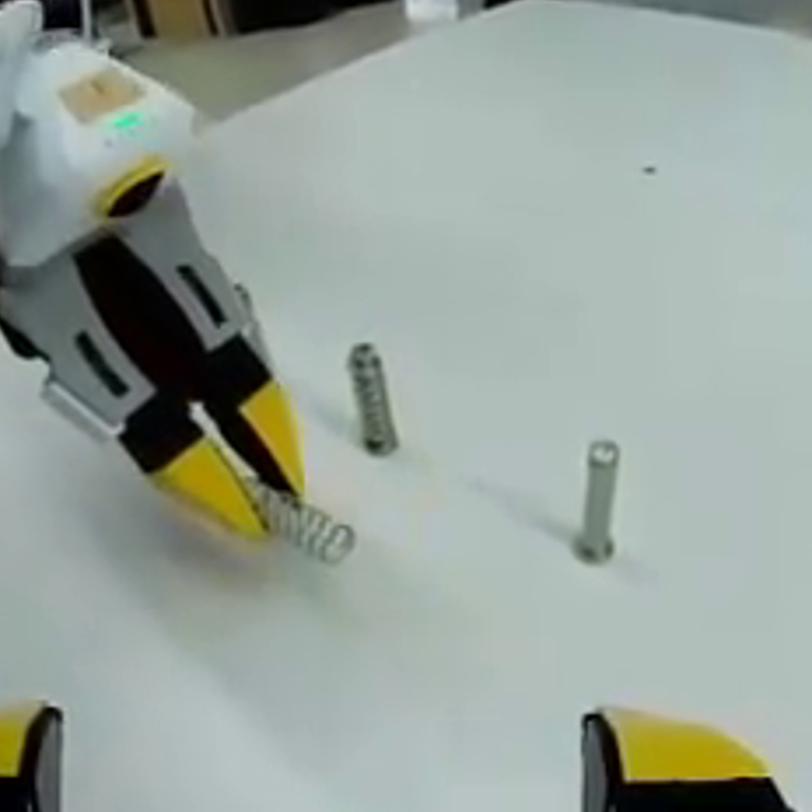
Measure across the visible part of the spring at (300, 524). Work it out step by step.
Real size: about 4.4 cm
Edge pixels: (250, 496), (351, 552)
Size in the image = sqrt((351 - 250)^2 + (552 - 496)^2) = 115 px
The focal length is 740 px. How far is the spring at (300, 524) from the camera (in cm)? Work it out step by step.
Distance = focal length * real size / size in the image = 740 * 4.4 / 115 = 28.3 cm
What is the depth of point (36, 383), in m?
0.469
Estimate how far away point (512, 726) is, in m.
0.236
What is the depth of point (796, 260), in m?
0.403
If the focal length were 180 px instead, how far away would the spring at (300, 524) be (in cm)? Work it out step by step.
Distance = focal length * real size / size in the image = 180 * 4.4 / 115 = 6.9 cm
